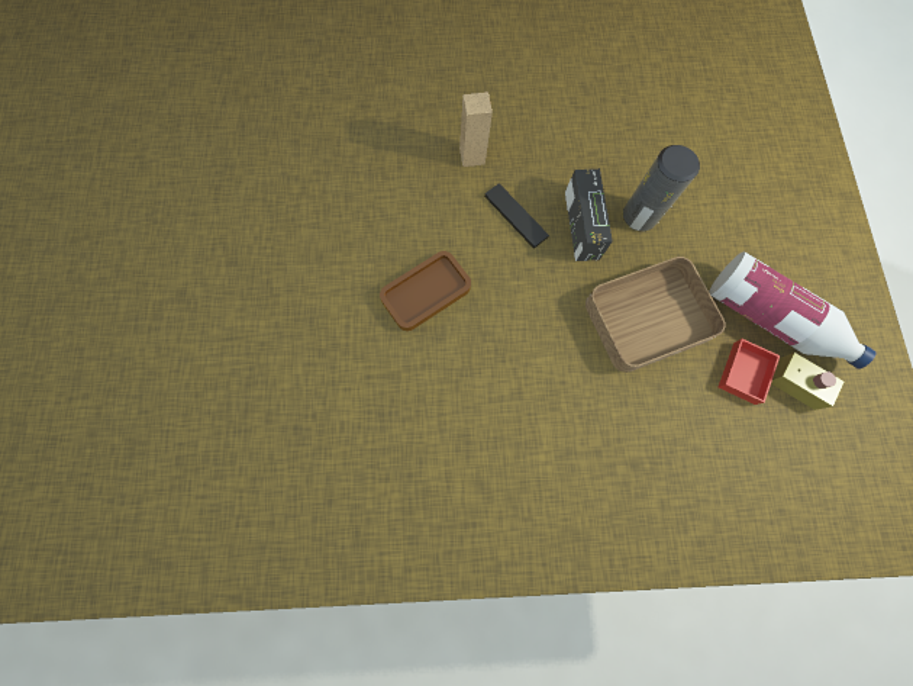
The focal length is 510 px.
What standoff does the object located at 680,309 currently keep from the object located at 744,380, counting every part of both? 3cm.
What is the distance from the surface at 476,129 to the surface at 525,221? 14cm.
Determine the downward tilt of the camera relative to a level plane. 74 deg.
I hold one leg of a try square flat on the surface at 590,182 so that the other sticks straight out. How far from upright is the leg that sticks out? 0 deg.
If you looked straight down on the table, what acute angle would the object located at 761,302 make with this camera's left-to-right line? 36 deg.
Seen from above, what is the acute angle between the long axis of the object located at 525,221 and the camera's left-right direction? 50 deg.
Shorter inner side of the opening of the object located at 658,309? 12cm.
